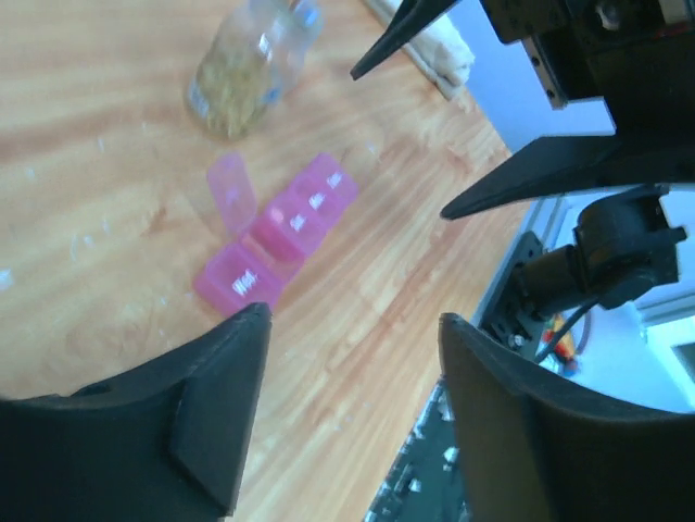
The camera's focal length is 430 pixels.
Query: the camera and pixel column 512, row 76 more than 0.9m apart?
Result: nope
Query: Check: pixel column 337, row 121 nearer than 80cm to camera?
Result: yep
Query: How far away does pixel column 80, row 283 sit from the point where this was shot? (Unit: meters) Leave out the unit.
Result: 0.196
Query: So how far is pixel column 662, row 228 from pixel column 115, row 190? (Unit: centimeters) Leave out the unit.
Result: 39.7
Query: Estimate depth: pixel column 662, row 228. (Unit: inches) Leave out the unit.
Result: 13.5
